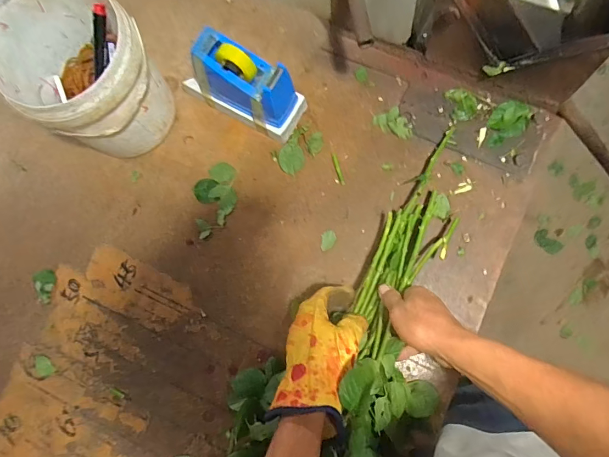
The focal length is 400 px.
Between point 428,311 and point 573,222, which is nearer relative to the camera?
point 428,311

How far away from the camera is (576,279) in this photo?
1202mm

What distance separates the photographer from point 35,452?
536mm

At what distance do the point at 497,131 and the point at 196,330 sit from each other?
51.7cm

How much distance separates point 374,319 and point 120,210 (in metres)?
0.409

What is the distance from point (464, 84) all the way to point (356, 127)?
6.55 inches

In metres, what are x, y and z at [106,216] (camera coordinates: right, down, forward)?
(-0.300, -0.018, 0.604)

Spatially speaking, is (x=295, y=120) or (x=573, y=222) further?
(x=573, y=222)

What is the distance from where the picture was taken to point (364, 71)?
608mm

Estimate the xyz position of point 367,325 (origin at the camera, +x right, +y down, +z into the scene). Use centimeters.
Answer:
(7.9, 12.1, 49.0)

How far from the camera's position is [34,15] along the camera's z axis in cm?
50.5

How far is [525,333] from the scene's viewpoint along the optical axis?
1.196 m

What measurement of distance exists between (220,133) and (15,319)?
40.5 centimetres

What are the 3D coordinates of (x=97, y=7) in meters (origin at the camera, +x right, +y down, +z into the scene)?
(-0.256, -0.272, 0.504)

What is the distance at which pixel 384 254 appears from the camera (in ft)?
1.730

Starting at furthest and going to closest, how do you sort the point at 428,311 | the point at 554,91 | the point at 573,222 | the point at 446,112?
the point at 573,222 > the point at 446,112 > the point at 554,91 > the point at 428,311

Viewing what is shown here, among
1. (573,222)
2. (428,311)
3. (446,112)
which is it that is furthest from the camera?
(573,222)

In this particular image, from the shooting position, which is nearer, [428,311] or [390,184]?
[428,311]

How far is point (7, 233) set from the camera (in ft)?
2.005

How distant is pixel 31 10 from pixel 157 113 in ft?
0.585

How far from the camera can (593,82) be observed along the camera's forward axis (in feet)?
4.285

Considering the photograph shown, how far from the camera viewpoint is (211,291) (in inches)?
22.46

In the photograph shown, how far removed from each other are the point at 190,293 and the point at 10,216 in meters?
0.312
